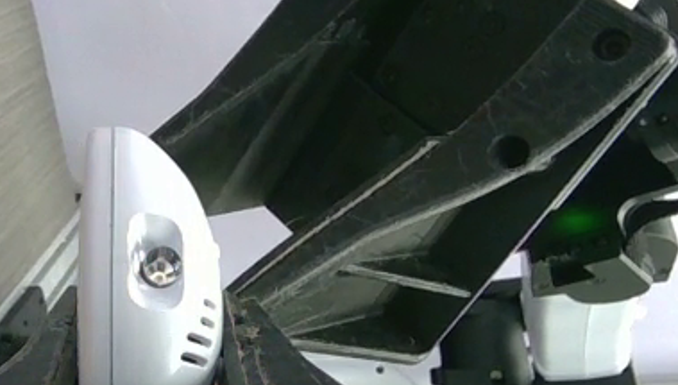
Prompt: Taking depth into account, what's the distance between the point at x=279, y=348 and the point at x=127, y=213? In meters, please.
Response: 0.028 m

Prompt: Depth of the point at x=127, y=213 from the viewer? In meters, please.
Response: 0.096 m

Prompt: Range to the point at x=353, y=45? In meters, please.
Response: 0.210 m

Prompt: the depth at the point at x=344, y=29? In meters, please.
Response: 0.202 m

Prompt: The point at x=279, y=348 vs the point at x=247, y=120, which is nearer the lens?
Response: the point at x=279, y=348

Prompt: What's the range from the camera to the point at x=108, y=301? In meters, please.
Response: 0.092 m

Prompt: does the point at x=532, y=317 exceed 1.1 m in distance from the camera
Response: no

